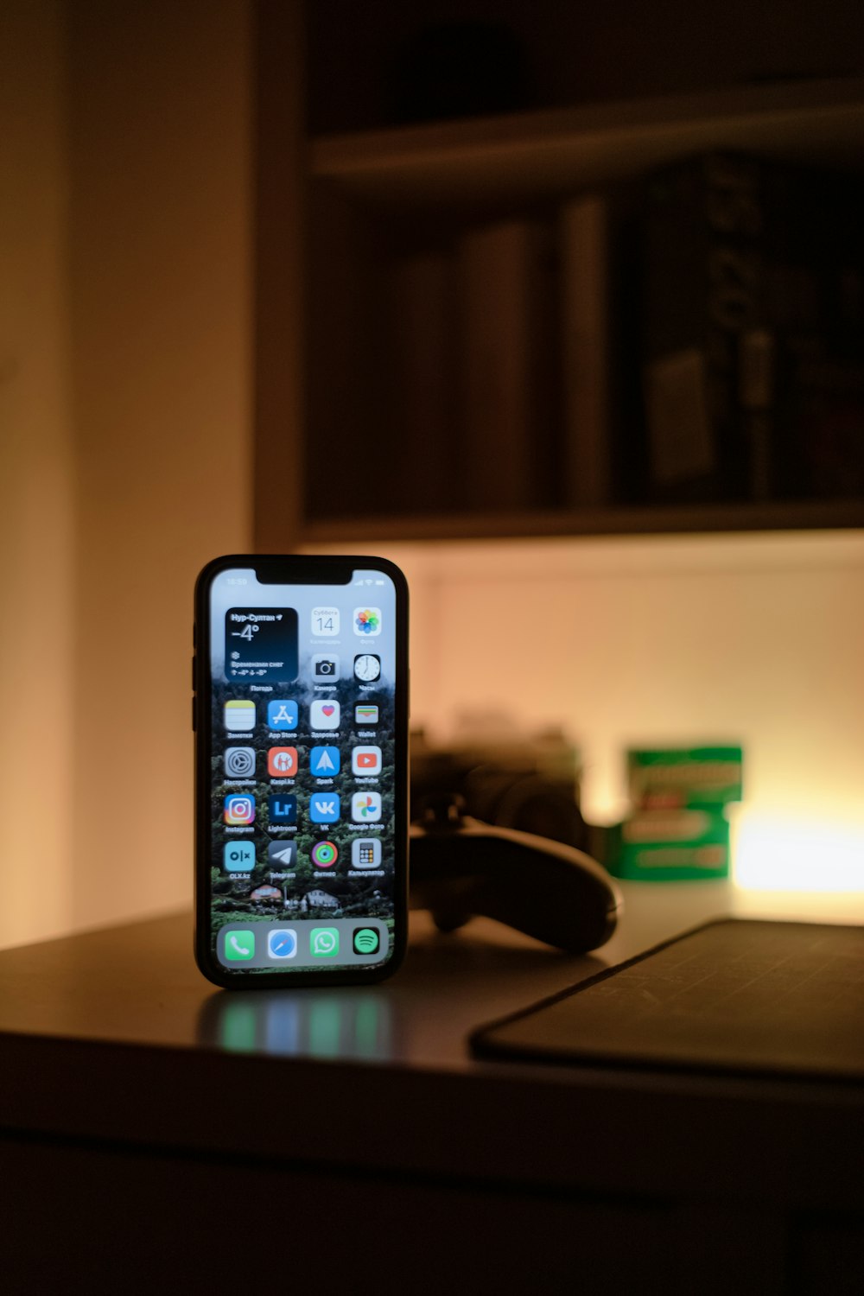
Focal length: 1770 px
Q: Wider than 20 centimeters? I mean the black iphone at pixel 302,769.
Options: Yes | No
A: No
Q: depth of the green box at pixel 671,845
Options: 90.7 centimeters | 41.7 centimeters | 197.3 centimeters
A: 90.7 centimeters
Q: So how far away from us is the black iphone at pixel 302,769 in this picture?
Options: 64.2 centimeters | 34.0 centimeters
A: 64.2 centimeters
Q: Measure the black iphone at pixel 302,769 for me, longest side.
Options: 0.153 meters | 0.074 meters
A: 0.153 meters
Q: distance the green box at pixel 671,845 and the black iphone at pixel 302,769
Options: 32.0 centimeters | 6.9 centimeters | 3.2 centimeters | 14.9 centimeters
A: 32.0 centimeters
